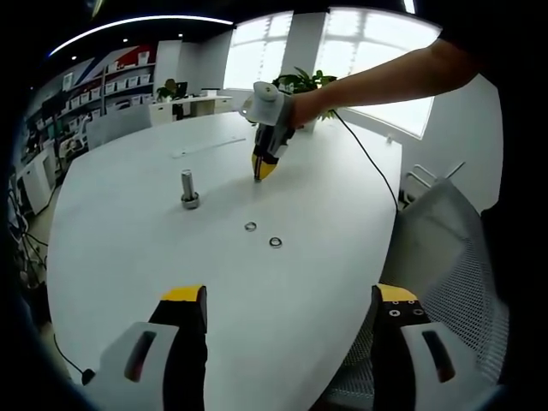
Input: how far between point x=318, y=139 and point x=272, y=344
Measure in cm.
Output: Roughly 85.1 centimetres
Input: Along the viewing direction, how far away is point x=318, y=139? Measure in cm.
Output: Roughly 82.5 centimetres
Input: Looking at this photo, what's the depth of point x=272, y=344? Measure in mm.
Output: Roughly 146 millimetres
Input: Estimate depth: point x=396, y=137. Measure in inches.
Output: Roughly 72.6 inches
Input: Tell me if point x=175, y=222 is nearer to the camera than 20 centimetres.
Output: No
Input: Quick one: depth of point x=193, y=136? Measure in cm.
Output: Roughly 62.6 centimetres
